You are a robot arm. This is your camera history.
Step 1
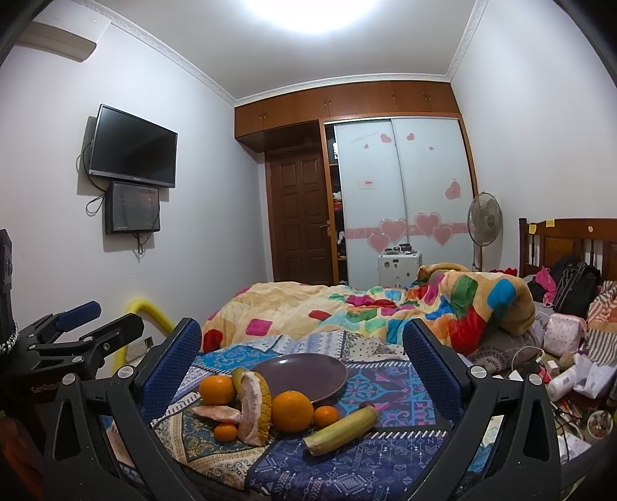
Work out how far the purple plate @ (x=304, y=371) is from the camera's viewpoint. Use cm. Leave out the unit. 45.1
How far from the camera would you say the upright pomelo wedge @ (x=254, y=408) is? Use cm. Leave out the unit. 26.7
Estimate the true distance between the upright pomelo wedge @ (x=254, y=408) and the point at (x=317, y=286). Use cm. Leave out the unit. 102.9
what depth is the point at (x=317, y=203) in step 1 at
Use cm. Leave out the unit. 294.5
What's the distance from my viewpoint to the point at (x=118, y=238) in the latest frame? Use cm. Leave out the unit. 109.1
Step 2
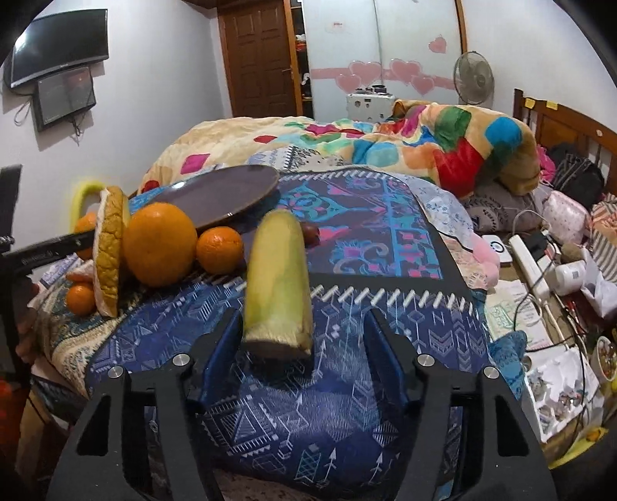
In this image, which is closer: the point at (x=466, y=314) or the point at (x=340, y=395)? point at (x=340, y=395)
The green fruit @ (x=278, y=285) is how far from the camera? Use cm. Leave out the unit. 11.6
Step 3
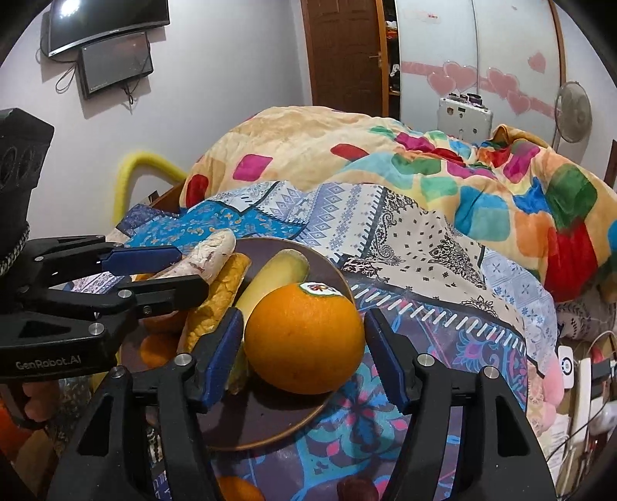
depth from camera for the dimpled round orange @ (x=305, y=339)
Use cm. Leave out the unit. 9.4
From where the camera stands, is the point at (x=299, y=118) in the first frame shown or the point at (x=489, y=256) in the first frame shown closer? point at (x=489, y=256) in the first frame shown
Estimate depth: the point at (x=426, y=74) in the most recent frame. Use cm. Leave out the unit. 119.3
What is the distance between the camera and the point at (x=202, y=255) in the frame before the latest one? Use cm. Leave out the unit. 16.0
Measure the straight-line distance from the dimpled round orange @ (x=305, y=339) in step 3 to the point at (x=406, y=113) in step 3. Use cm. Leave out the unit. 197.1
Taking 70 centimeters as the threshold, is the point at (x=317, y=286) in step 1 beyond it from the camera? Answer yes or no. Yes.
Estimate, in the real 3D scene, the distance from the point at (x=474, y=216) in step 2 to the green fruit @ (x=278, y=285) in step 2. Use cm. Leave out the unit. 57.8
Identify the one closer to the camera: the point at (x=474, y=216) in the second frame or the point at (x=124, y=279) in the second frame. point at (x=124, y=279) in the second frame
